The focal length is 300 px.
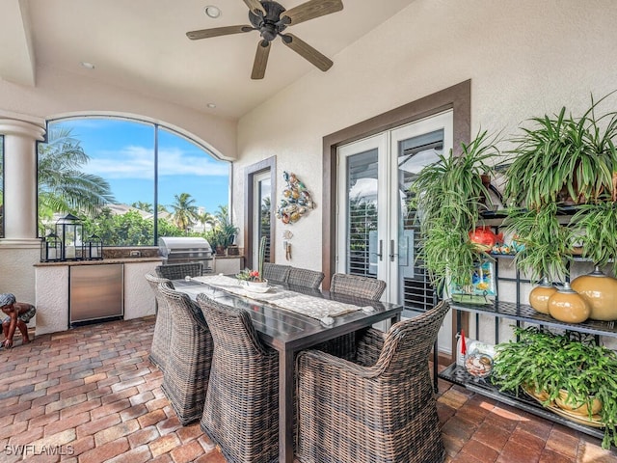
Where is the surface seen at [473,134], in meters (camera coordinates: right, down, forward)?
(1.31, -0.77, 2.35)

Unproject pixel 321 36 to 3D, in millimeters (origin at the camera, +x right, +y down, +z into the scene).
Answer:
(141, -2115, 3209)

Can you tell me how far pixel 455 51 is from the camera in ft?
8.16

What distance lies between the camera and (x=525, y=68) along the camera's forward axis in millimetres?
2121

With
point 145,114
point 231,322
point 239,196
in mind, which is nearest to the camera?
point 231,322

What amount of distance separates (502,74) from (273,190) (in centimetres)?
312

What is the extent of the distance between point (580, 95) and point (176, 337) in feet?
10.1

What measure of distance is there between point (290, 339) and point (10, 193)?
4263 millimetres

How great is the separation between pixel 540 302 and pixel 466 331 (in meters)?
0.68

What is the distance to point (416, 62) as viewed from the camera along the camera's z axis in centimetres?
275

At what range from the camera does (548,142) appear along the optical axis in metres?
1.65

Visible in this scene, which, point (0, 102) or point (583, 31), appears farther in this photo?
point (0, 102)

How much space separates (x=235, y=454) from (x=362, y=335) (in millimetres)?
979

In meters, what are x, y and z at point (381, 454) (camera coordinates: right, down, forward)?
(0.31, 0.94, 1.25)

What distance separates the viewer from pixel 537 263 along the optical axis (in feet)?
5.59

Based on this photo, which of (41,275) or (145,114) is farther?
(145,114)

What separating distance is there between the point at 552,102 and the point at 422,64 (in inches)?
44.9

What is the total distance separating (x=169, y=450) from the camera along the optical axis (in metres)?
1.58

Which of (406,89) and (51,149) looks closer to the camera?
(406,89)

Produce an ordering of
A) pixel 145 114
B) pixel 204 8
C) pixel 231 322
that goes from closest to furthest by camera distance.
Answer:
pixel 231 322, pixel 204 8, pixel 145 114

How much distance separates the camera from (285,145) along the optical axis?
436cm

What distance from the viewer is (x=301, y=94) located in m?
4.09

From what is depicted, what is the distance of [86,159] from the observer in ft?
13.7
